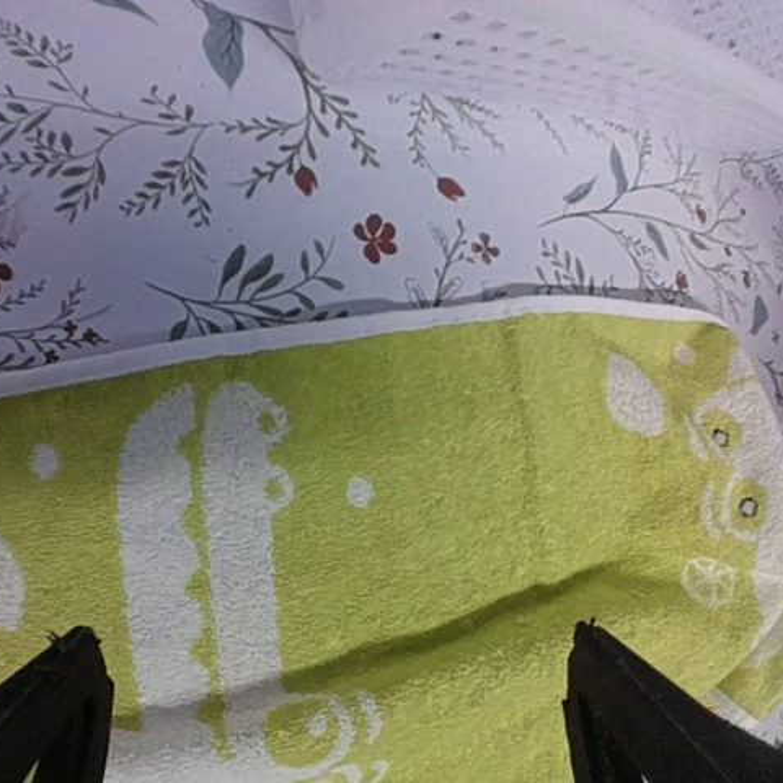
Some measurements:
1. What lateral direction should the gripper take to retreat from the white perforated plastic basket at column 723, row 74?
left
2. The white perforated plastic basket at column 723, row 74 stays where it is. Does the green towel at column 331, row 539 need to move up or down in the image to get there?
up
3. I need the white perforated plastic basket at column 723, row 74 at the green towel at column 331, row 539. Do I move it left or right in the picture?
left
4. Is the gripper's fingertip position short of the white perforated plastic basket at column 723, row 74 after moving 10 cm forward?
no
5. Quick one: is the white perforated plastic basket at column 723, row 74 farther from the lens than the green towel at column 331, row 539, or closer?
closer
